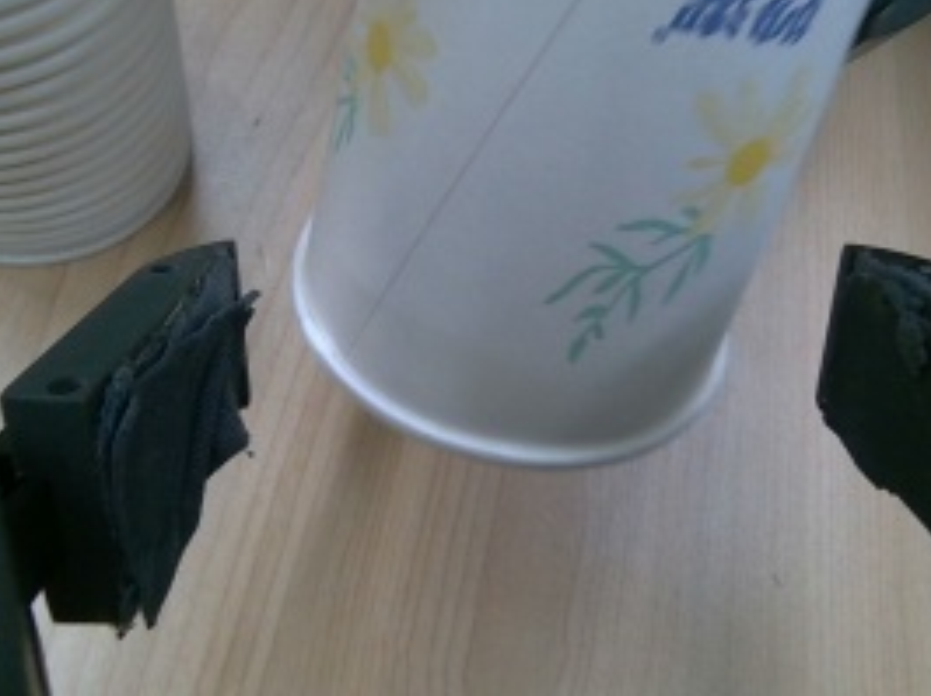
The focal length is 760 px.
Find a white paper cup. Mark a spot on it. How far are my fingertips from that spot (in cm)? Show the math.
Where the fingertips would meet: pixel (526, 290), depth ≈ 11.2 cm
White paper cup: pixel (610, 12), depth ≈ 7.2 cm
Forward = object depth − fingertip depth = 7.2 − 11.2 = -4.0 cm
Right of the fingertips ≈ 0.5 cm
Down from the fingertips ≈ -2.7 cm
Straight-line distance = √(forward² + right² + down²) = √((-4.0)² + 0.5² + (-2.7)²) = 4.9 cm
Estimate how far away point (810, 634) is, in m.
0.183
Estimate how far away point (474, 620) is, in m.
0.167
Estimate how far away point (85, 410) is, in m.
0.063
